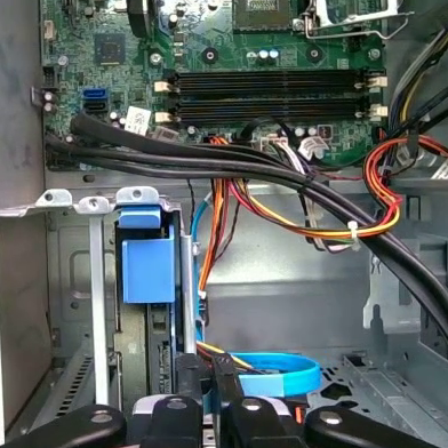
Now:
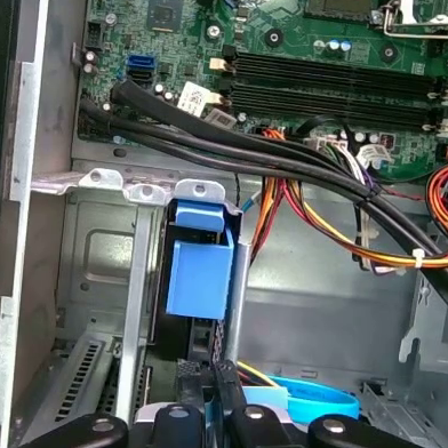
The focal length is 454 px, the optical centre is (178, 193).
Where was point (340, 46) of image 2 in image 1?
[269, 54]
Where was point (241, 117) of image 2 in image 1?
[190, 130]
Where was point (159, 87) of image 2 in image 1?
[113, 114]
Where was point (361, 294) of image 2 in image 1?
[331, 274]
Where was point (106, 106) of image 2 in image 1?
[69, 139]
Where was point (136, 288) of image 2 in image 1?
[97, 286]
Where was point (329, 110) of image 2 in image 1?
[269, 112]
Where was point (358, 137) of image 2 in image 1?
[298, 132]
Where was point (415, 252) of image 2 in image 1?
[349, 224]
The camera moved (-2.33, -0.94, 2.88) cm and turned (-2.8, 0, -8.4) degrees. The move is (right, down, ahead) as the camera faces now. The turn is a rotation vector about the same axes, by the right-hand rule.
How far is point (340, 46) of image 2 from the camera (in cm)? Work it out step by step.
Match in image 1: (269, 54)
Lens distortion: small
With the camera's turn undone = (269, 54) rotated by (2.8, 0, 8.4) degrees = (292, 45)
Disparity in x = 292 − 340 = -48 px
Pixels from centre = 292 − 178 = 114 px
Depth = (focal length × move right − pixels from centre × move ahead) / disparity = (454 × (-2.33) − 114 × 2.88) / (-48) = (-1057.82 − 328.32) / (-48) = -1386.14 / (-48) = 28.9 cm
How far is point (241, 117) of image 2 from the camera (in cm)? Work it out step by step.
Match in image 1: (190, 130)
Lens distortion: small
With the camera's turn undone = (190, 130) rotated by (2.8, 0, 8.4) degrees = (201, 110)
Disparity in x = 201 − 241 = -40 px
Pixels from centre = 201 − 178 = 23 px
Depth = (focal length × move right − pixels from centre × move ahead) / disparity = (454 × (-2.33) − 23 × 2.88) / (-40) = (-1057.82 − 66.24) / (-40) = -1124.06 / (-40) = 28.1 cm
